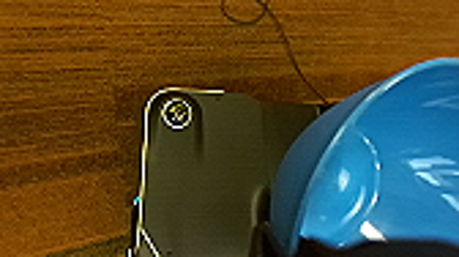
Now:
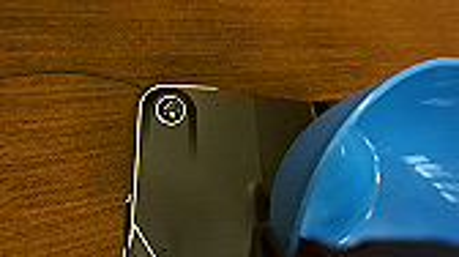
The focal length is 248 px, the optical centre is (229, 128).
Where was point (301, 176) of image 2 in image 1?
on the gripper
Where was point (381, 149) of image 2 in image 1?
moved
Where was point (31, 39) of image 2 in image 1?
out of view
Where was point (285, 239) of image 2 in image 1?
on the gripper
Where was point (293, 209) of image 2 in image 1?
on the gripper
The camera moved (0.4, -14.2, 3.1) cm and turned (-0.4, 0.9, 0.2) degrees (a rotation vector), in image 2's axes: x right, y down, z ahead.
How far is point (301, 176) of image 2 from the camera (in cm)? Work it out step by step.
Match in image 1: it moves with the camera, so can't triangulate
Estimated depth ~ 12.1 cm
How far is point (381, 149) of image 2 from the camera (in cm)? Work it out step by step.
Match in image 1: it moved, so can't triangulate
Estimated depth ~ 17.4 cm
